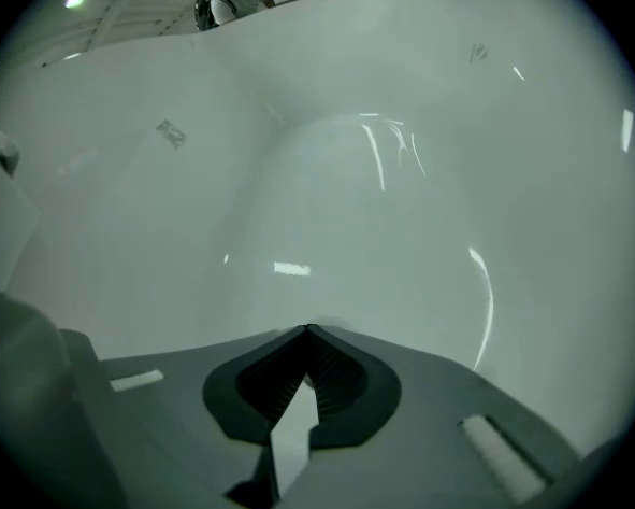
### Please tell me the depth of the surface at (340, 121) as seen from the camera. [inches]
Approximately 17.9 in

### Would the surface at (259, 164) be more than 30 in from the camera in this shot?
No

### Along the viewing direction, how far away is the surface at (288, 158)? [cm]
Approximately 40.3 cm

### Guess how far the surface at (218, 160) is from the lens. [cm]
Approximately 28.9 cm

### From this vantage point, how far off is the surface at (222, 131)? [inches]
Approximately 11.8 in

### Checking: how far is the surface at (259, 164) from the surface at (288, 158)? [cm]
Approximately 8.2 cm

